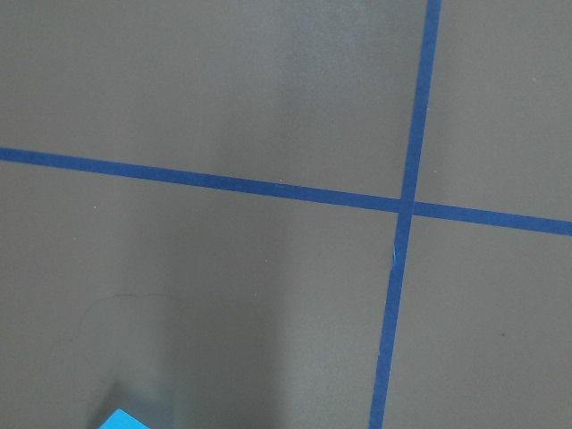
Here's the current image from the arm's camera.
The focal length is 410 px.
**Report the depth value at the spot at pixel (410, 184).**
Approx. 30.7 cm.

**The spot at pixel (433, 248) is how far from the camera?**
Approx. 30.7 cm.

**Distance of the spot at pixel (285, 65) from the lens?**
Approx. 30.9 cm.

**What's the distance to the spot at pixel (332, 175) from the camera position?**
Approx. 30.9 cm.

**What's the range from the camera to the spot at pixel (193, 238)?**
Approx. 31.4 cm.

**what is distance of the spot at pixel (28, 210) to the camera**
Approx. 31.8 cm.

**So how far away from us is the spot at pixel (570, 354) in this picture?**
Approx. 30.5 cm.

